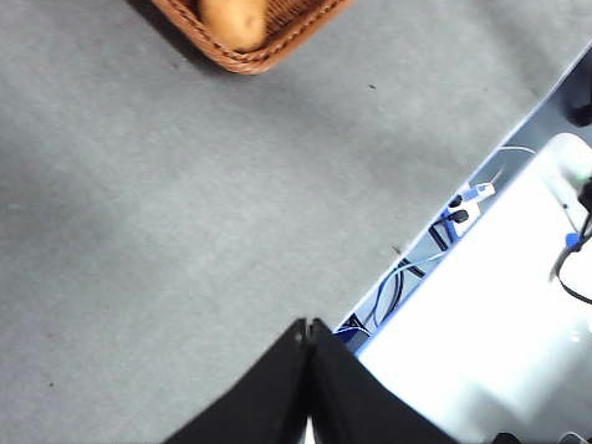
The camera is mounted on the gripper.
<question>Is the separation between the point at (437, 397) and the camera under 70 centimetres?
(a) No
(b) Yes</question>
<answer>(b) Yes</answer>
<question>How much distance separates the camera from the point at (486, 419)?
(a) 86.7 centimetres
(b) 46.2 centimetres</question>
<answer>(b) 46.2 centimetres</answer>
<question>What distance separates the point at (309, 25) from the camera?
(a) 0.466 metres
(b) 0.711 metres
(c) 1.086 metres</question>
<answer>(a) 0.466 metres</answer>
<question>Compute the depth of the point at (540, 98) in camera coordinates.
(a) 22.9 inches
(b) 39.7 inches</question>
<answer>(a) 22.9 inches</answer>
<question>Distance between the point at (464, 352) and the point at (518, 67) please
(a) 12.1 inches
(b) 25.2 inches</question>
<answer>(a) 12.1 inches</answer>
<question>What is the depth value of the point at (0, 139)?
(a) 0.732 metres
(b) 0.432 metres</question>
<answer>(b) 0.432 metres</answer>
